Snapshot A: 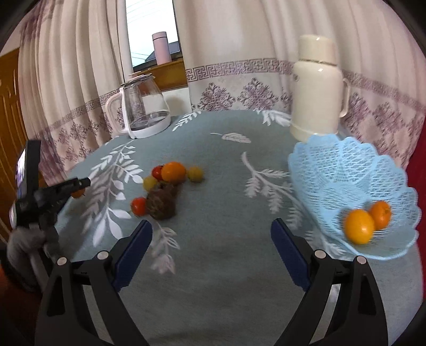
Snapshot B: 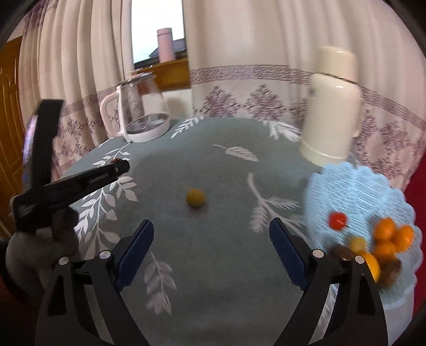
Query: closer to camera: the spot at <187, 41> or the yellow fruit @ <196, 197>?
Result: The yellow fruit @ <196, 197>.
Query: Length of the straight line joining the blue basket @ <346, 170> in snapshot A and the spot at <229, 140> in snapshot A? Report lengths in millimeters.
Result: ~247 millimetres.
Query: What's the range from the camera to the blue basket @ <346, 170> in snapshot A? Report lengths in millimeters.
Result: ~205 millimetres.
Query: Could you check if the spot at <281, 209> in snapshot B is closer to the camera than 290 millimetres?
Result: Yes.
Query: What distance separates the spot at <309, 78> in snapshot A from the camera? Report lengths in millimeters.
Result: ~240 millimetres.
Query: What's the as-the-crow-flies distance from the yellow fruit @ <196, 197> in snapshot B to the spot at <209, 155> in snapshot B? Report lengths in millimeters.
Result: ~131 millimetres.
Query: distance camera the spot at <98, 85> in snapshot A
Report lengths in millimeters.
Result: ~551 millimetres.
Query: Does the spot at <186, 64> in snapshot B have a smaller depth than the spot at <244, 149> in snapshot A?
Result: No.
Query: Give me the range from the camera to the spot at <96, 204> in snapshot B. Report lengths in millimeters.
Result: ~242 millimetres.
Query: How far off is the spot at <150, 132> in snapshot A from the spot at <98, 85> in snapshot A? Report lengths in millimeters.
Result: ~474 millimetres.
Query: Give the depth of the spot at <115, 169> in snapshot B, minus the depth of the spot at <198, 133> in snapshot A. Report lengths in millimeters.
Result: -258 millimetres.
